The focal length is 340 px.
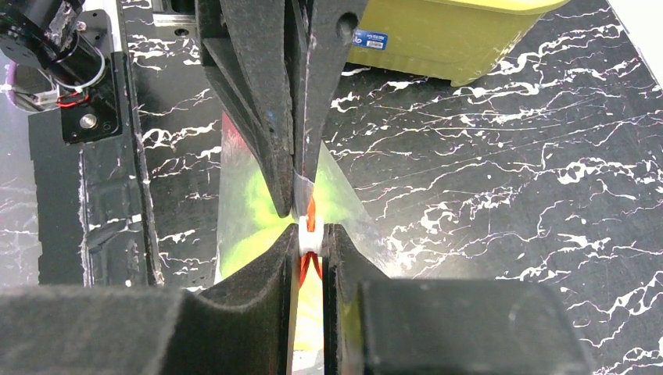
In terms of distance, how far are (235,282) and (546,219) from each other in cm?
43.8

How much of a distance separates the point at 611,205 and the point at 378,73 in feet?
1.121

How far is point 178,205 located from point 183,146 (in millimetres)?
77

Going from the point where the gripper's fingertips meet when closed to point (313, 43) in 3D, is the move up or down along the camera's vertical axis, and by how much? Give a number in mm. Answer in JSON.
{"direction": "up", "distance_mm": 66}

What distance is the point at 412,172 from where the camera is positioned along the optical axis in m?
0.426

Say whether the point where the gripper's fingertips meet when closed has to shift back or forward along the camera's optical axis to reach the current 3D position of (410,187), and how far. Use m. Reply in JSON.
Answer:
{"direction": "forward", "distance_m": 0.271}

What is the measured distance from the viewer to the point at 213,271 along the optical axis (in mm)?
387

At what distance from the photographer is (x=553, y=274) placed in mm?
396

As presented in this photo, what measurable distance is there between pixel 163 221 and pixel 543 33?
58.3 cm

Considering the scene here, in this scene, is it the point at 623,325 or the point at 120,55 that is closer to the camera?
the point at 623,325

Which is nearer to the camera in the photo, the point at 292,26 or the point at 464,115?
the point at 292,26

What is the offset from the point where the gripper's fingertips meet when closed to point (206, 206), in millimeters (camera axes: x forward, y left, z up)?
(258, 143, -2)

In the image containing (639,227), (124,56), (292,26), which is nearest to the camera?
(292,26)

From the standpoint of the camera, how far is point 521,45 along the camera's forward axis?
1.584ft

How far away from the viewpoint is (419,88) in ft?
1.504

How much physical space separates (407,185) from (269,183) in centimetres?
30.4

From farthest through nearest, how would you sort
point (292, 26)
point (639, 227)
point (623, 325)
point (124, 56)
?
point (124, 56)
point (639, 227)
point (623, 325)
point (292, 26)

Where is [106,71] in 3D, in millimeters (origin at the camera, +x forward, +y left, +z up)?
(443, 298, 158)

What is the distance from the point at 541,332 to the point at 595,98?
571mm

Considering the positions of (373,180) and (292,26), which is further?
(373,180)

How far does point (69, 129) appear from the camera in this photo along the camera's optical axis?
42.5cm

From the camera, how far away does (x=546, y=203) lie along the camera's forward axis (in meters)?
0.420

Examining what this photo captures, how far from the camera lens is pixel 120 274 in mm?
384

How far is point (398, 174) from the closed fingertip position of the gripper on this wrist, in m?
0.292

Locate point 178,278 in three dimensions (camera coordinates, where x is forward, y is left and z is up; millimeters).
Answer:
(384, 174, -100)

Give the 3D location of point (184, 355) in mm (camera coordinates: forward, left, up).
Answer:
(38, 17, -19)

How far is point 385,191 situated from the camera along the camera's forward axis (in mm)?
418
